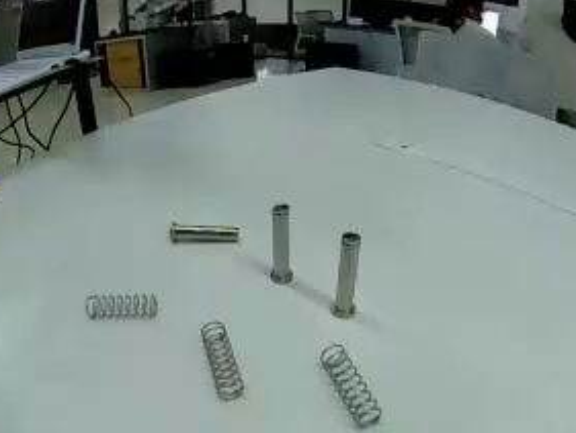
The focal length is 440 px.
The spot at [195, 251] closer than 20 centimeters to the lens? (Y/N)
N
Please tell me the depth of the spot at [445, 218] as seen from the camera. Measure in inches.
Its depth is about 15.6 inches.
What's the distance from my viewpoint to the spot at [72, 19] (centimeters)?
It's roughly 60.6 centimeters from the lens.
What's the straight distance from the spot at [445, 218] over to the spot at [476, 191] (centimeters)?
8.6 centimeters or so.
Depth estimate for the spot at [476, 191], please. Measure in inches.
17.8 inches or so.
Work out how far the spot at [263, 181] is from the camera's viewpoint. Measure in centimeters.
The depth is 45.0 centimeters.
